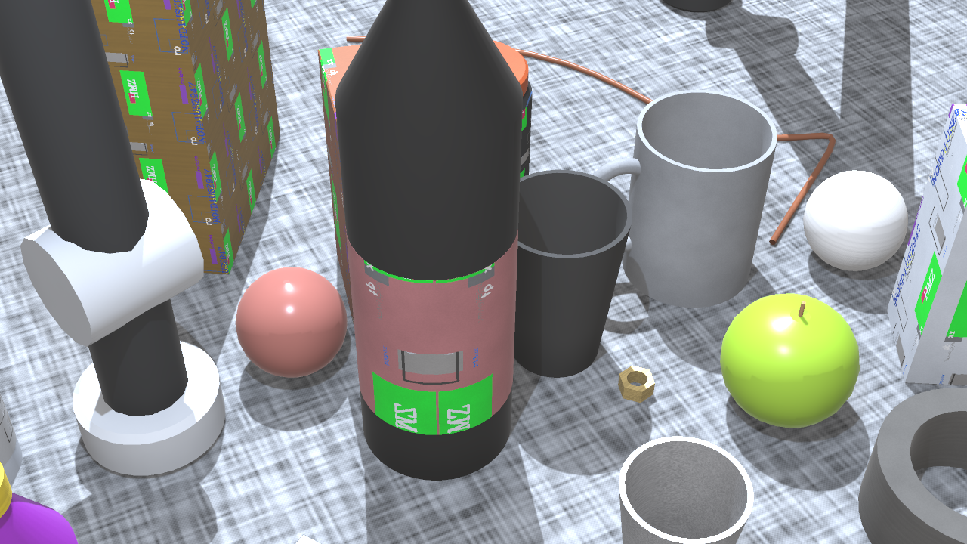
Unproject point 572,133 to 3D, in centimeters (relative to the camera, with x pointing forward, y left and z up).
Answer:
(95.7, -6.8, 10.6)

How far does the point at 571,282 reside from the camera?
0.703 meters

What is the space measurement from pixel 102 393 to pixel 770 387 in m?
0.374

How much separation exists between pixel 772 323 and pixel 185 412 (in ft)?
1.095

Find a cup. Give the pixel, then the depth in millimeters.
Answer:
[566, 283], 703 millimeters

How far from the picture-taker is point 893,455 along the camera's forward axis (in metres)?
0.665

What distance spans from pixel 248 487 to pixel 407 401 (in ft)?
0.369

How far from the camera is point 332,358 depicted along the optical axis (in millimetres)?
752

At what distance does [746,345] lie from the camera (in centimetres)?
70.8

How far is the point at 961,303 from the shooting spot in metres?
0.721

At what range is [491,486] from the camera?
2.323 feet

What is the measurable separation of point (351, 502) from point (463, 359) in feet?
0.383

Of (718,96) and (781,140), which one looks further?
(781,140)

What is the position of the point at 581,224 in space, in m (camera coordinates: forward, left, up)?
(0.761, -0.059, 0.029)

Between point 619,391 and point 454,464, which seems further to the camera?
point 619,391

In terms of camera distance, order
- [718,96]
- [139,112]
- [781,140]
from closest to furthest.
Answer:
[139,112] → [718,96] → [781,140]

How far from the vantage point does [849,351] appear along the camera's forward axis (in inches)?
27.74

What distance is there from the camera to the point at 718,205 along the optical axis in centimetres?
75.8
